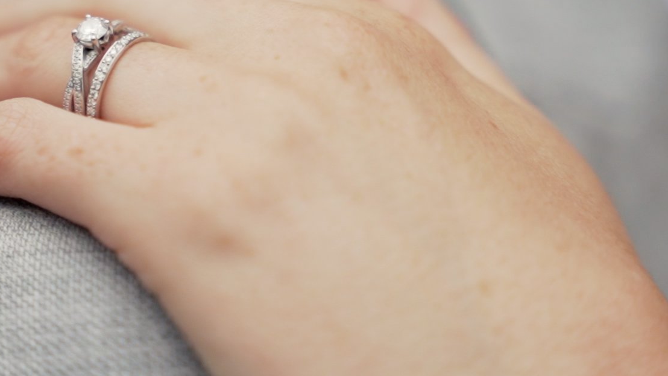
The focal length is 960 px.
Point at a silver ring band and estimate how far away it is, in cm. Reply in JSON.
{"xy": [109, 66], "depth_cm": 16.9}
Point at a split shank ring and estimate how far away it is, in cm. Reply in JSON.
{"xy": [94, 51], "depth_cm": 17.2}
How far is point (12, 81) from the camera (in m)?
0.183
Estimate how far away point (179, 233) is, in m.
0.149
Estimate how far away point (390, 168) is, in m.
0.158
